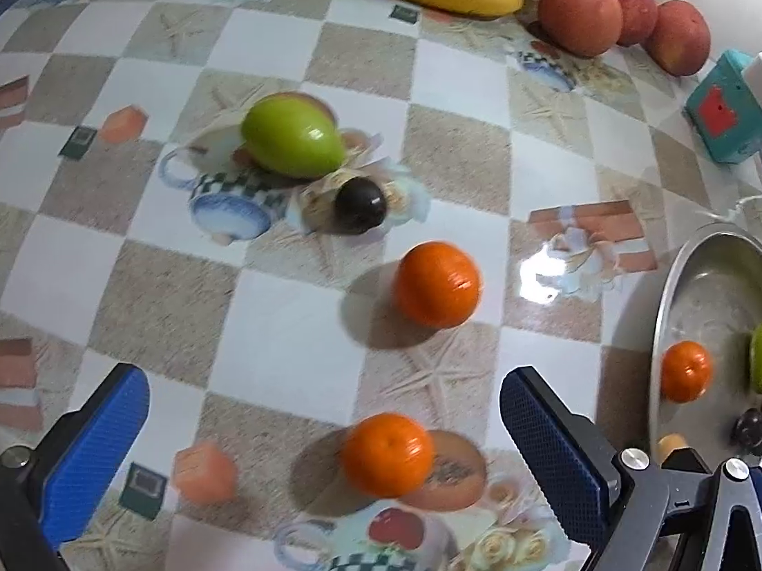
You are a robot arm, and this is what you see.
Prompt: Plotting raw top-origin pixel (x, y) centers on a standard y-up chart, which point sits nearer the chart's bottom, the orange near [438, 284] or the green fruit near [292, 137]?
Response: The green fruit

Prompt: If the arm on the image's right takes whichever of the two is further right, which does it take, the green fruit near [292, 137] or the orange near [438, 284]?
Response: The orange

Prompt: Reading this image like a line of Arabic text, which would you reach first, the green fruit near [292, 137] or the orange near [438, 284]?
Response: The orange

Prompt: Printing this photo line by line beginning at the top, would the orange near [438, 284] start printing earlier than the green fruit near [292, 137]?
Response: No

